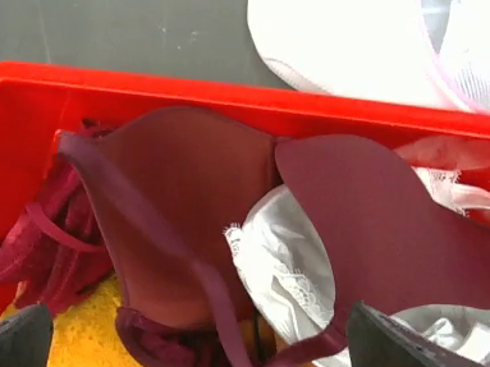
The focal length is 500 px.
the white cupped garment at (408, 19) left or right of hand: right
the dark red garment at (181, 173) distance along gripper axis (m): 0.132
the dark red garment at (181, 173) side-to-side offset (m): left by 0.013
